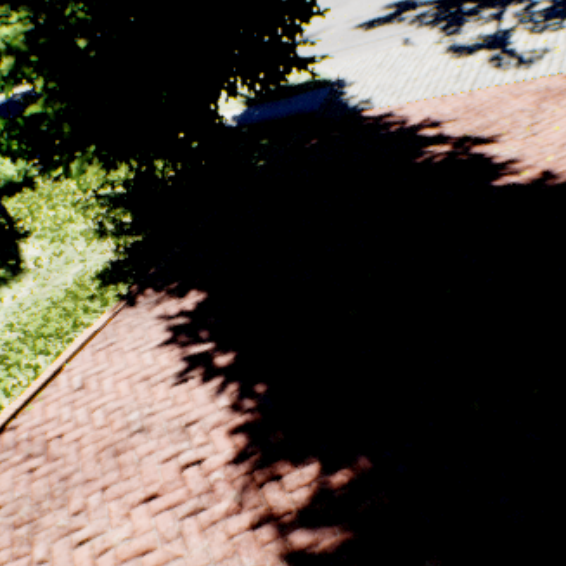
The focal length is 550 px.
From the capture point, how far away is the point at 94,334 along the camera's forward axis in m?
6.82

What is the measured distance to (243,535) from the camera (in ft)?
12.1

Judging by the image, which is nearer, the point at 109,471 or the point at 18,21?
the point at 109,471

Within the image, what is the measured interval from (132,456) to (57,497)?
0.73 metres

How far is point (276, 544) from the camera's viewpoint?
3554mm

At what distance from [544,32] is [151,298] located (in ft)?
30.7

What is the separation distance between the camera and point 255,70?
376 inches

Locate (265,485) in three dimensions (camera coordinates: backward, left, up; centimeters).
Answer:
(-401, 14, -153)

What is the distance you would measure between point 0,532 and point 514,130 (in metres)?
8.25

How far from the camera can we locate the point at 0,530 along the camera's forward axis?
437 centimetres

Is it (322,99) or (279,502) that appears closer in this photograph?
(279,502)

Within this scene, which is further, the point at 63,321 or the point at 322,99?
the point at 322,99

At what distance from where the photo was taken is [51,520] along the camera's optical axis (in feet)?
14.1

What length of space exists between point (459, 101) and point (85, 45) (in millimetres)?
6588

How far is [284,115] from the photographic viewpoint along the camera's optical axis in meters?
13.3

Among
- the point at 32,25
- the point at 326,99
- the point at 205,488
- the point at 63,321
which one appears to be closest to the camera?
the point at 205,488

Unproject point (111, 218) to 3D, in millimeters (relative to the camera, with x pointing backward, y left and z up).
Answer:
(-10117, 3198, 1137)

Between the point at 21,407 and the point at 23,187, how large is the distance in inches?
341

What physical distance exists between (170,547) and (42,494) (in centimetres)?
159

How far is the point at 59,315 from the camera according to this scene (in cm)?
777

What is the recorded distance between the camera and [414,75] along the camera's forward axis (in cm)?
1237

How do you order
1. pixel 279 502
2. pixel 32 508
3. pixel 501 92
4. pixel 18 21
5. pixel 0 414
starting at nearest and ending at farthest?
pixel 279 502
pixel 32 508
pixel 0 414
pixel 18 21
pixel 501 92

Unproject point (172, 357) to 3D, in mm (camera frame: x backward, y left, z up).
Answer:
(-5885, 1228, -829)
